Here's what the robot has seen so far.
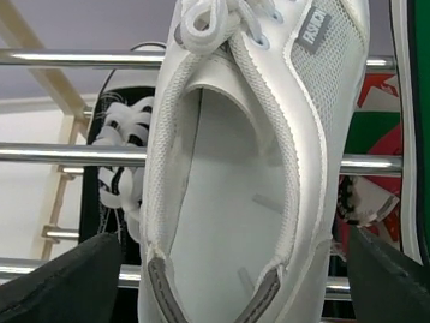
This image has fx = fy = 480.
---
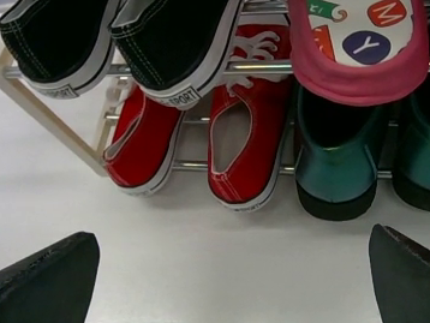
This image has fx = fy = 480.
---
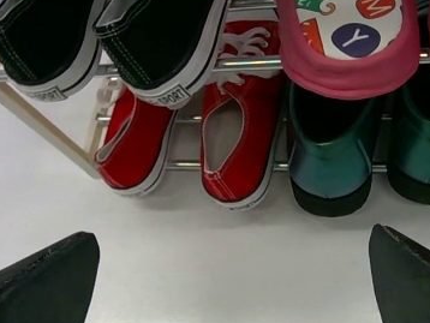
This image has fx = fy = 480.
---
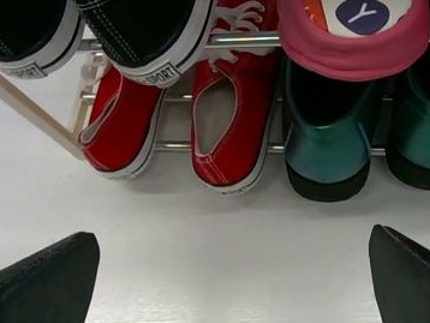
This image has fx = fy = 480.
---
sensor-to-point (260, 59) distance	423 mm
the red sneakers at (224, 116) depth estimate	398 mm
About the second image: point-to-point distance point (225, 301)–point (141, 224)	128 mm
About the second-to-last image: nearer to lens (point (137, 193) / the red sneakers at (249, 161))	The red sneakers at (249, 161)
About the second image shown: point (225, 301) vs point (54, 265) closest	Point (54, 265)
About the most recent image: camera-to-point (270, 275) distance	425 mm
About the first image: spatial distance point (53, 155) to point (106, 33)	363 mm
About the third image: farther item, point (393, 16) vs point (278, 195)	Point (278, 195)
